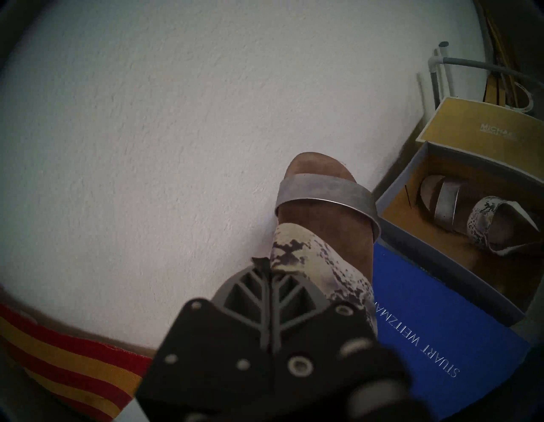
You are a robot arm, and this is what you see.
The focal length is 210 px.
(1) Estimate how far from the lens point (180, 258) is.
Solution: About 24cm.
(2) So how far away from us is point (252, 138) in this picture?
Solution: About 24cm.
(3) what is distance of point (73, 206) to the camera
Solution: About 16cm.
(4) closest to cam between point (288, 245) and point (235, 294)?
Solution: Point (235, 294).
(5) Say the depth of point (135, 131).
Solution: About 17cm.
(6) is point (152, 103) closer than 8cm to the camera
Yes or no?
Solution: No.
